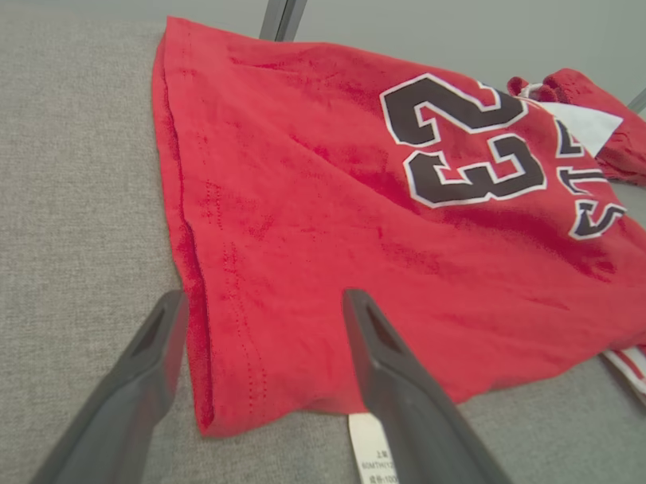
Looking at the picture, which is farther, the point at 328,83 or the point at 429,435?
the point at 328,83

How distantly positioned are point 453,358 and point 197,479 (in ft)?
0.392

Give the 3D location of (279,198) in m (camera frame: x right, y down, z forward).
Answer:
(-0.023, -0.022, 0.205)

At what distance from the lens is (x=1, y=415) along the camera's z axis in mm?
107

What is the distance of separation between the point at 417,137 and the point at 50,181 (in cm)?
20.6

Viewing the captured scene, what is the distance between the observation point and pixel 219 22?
2.008 ft

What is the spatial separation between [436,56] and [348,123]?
2.176 ft

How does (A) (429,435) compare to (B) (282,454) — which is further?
(B) (282,454)

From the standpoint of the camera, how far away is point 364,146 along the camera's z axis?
0.246m

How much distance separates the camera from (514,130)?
0.826ft

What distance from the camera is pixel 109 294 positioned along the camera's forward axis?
0.143m

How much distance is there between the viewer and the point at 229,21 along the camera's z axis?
0.616 meters

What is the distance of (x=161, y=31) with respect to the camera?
31.1cm

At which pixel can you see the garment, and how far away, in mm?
(323, 193), 217 mm

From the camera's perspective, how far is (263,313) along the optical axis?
0.154 metres

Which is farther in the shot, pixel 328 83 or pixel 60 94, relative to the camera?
pixel 328 83

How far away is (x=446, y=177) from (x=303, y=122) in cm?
9.4

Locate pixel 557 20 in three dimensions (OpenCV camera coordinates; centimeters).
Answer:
(46.5, -44.2, 85.6)
